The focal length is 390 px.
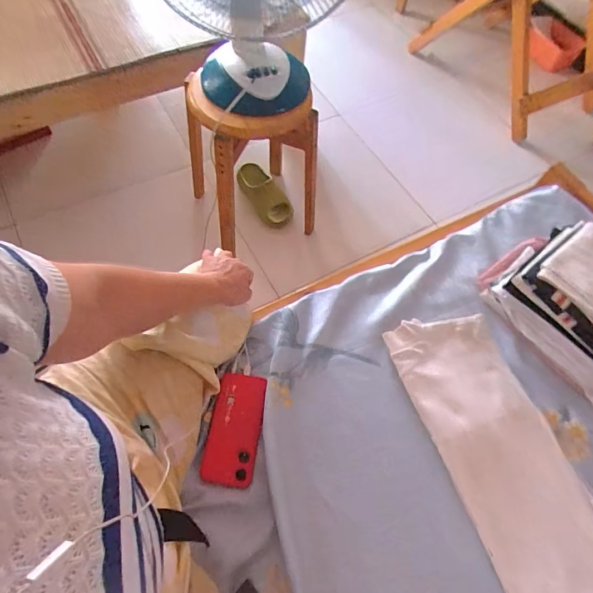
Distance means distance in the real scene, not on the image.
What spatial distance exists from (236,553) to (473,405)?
43.0 cm

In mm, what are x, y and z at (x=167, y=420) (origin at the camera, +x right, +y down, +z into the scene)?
(-181, 175, 554)

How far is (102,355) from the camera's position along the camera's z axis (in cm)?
51.6

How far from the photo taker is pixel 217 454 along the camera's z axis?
605 mm

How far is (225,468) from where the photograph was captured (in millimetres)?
599

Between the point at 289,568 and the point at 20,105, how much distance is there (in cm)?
118.4

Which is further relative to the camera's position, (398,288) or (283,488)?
(398,288)

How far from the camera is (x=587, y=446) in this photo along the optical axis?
63.9cm

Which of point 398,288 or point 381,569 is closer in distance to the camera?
point 381,569

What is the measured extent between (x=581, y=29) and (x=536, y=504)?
200.2 cm

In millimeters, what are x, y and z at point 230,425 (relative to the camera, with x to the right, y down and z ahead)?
(-104, 205, 624)

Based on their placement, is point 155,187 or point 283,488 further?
point 155,187

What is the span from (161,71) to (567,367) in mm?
1222

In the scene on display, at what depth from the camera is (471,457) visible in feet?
2.050

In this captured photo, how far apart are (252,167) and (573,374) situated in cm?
111.1

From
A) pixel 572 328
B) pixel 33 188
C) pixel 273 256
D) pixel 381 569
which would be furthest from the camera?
pixel 273 256

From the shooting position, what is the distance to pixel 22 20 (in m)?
1.077

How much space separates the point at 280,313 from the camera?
71.7 cm

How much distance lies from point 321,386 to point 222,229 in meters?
0.653

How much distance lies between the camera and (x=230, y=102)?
0.903m

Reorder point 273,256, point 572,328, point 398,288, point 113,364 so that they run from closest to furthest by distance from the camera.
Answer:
1. point 113,364
2. point 572,328
3. point 398,288
4. point 273,256

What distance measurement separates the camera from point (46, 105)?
100.9cm

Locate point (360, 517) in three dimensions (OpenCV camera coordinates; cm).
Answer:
(9.8, 34.1, 60.7)
